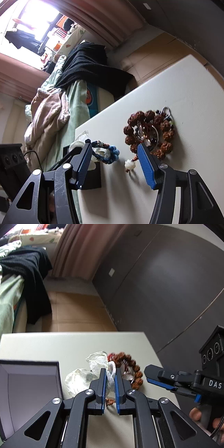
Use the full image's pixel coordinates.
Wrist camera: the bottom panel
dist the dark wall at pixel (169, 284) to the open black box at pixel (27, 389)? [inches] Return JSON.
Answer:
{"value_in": 33.4}
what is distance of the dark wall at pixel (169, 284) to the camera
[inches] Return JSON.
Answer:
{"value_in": 23.5}
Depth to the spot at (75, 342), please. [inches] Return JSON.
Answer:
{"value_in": 9.1}
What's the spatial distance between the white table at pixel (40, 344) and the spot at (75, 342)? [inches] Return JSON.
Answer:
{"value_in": 3.2}
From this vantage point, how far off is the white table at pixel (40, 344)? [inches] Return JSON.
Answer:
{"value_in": 7.2}
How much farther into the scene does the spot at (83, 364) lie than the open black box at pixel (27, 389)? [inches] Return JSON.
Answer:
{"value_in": 3.5}
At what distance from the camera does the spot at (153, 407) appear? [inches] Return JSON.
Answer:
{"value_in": 2.4}
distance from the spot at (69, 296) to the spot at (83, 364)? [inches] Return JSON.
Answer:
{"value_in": 42.5}
